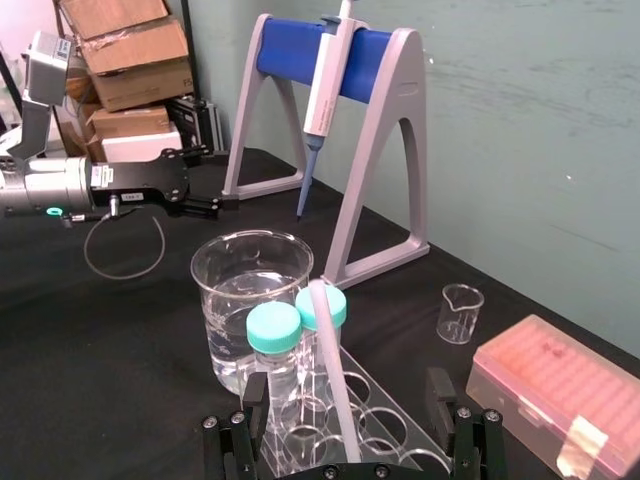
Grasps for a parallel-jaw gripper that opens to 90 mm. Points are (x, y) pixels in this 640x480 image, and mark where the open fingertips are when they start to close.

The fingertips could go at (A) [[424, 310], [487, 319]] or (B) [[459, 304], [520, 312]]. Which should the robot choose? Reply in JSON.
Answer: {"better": "A", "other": "finger_hits_object"}

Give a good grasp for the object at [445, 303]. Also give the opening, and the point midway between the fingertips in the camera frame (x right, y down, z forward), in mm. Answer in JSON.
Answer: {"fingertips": [[427, 309], [486, 328]], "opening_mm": 60, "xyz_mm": [135, 74, 400]}

